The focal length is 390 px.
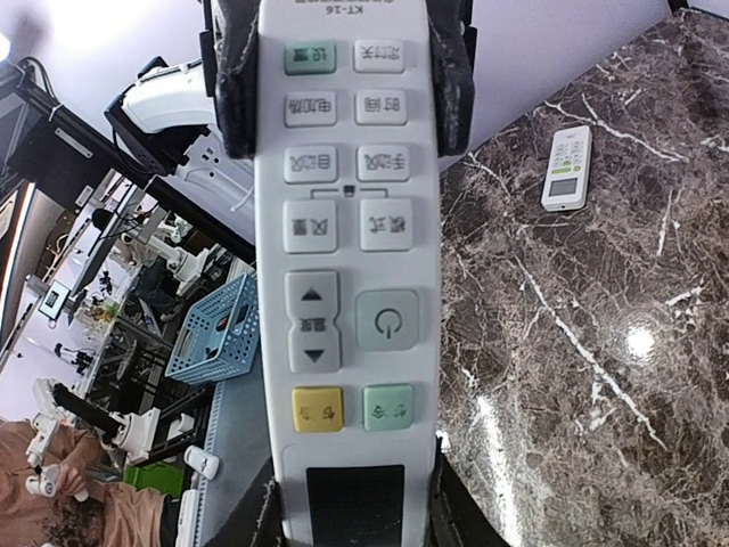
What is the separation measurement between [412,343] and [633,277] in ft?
1.159

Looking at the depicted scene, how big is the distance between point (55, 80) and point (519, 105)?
0.861 meters

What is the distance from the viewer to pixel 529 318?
1.263ft

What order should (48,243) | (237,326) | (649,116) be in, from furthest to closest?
(48,243) > (237,326) > (649,116)

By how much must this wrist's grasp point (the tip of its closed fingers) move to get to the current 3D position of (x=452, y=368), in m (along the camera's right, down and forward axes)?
(0.111, 0.054, 0.327)

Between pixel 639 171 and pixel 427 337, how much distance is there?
44.6cm

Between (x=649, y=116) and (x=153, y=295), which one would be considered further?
(x=153, y=295)

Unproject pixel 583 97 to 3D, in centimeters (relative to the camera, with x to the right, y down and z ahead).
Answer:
(35.4, -27.1, 48.6)

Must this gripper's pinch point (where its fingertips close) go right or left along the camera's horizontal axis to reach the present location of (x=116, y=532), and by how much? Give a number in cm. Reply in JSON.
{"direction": "left", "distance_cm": 4.6}

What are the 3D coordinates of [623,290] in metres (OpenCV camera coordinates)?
(0.262, 0.015, 0.317)

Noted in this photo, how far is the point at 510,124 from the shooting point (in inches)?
23.07

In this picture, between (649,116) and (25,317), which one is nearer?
(649,116)

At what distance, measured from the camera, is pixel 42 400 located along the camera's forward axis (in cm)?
70.2

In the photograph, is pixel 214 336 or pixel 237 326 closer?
pixel 237 326

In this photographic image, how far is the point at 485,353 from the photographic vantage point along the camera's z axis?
0.401 metres

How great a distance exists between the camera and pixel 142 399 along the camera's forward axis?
2462mm

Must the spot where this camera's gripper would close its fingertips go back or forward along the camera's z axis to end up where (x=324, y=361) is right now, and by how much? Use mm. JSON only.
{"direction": "back", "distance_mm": 17}

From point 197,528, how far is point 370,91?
2.508 feet

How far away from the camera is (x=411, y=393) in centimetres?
7.8

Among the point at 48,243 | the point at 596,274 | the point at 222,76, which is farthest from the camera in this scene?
the point at 48,243

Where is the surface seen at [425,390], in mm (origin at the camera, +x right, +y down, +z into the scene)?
(15, 24, 79)

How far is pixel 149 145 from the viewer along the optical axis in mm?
395

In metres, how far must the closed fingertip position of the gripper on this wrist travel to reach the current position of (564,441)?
0.282

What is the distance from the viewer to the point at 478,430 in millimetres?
355

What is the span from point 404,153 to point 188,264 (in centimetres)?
138.7

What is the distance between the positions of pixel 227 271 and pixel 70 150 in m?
0.666

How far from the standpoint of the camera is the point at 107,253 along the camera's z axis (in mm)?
880
